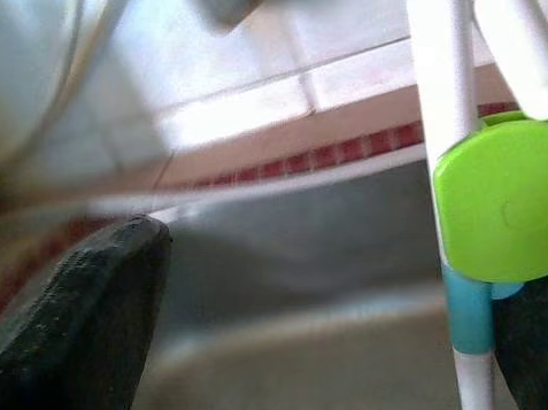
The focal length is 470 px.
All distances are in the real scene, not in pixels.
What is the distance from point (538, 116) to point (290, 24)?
0.302m

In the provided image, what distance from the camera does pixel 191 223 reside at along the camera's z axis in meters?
0.340

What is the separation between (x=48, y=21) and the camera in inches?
13.99

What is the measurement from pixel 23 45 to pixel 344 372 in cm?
35.8

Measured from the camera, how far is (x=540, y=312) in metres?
0.070

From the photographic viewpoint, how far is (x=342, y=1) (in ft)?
1.087

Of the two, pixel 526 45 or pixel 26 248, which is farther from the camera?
pixel 26 248

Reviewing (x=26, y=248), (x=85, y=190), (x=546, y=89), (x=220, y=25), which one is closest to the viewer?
(x=546, y=89)

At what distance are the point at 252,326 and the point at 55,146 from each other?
23.5 centimetres

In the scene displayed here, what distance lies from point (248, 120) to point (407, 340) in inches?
8.58

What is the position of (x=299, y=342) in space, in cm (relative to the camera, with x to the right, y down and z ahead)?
(2.1, 11.4, 38.0)

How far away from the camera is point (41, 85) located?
1.259 ft

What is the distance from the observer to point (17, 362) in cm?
5.6

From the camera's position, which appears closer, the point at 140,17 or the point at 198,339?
the point at 140,17

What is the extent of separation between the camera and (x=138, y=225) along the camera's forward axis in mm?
91

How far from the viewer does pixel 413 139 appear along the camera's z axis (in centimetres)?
29.3

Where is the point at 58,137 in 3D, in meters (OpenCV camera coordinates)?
(-0.189, -0.059, 0.411)
